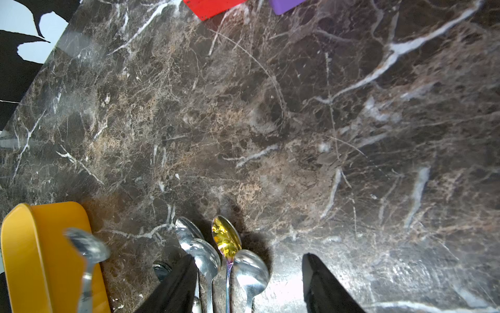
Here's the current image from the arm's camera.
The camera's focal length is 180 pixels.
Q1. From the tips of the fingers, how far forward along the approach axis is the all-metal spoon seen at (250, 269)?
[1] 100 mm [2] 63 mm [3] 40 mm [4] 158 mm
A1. [3] 40 mm

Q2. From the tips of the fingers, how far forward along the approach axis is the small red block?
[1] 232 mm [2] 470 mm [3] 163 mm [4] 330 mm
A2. [3] 163 mm

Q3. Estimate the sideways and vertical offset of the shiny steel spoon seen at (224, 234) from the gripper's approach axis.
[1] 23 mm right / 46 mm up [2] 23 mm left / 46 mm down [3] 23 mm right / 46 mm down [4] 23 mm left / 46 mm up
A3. [2] 23 mm left / 46 mm down

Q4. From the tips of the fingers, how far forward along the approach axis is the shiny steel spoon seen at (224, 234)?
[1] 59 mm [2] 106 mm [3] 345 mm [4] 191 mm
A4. [1] 59 mm

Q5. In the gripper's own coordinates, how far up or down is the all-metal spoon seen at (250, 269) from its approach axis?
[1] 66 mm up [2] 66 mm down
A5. [2] 66 mm down

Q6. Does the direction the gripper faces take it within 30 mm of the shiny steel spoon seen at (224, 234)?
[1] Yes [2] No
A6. [2] No

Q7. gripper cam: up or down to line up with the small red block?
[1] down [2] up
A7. [2] up

